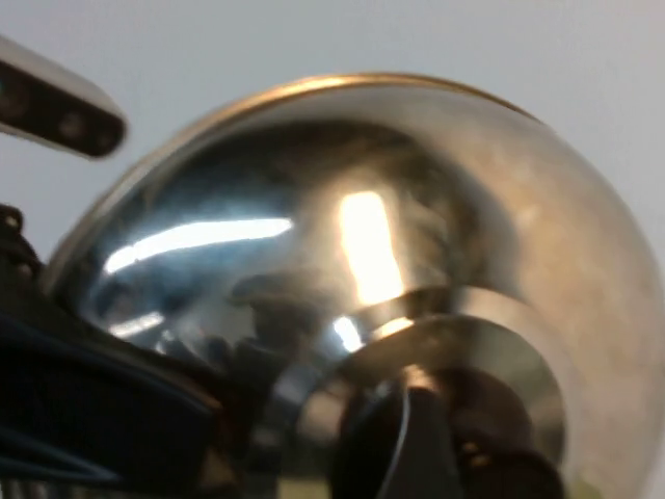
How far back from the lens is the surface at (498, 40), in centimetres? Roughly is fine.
~39 cm
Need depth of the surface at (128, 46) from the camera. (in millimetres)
~535 mm
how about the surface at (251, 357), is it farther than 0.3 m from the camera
no
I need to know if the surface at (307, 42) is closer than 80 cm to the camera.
yes
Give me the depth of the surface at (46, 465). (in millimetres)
~121 mm
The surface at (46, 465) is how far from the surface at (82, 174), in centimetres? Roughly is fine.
~55 cm
